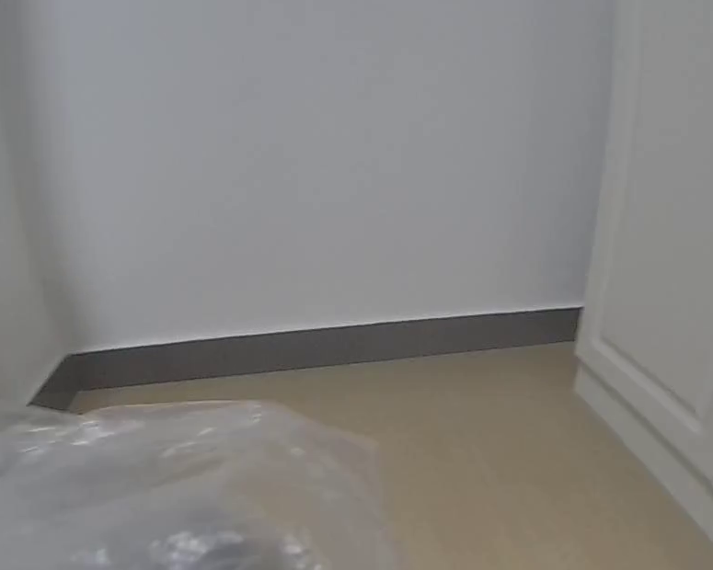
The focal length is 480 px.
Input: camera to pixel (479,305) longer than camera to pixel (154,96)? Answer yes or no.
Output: yes
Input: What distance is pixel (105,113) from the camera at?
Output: 80.2 cm
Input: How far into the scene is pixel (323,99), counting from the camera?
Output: 85.7 cm
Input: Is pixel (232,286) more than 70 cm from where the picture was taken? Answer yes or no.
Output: yes
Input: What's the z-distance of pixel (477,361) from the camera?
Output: 104.3 cm
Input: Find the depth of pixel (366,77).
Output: 85.4 cm
